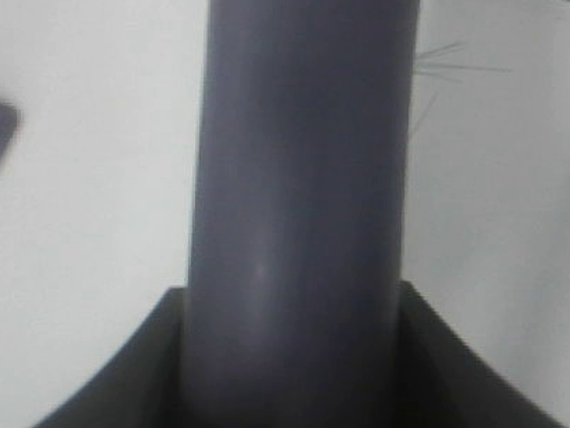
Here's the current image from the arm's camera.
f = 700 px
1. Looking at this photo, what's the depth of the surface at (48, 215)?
31.0 cm.
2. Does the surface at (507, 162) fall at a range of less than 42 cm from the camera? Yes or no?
Yes.
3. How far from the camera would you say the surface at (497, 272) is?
28.9 cm.
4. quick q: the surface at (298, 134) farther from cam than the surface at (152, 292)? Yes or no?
No.
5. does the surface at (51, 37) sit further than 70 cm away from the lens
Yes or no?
No.
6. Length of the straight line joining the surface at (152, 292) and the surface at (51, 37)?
12.3 cm.
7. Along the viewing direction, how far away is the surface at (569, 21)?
28.5 cm.
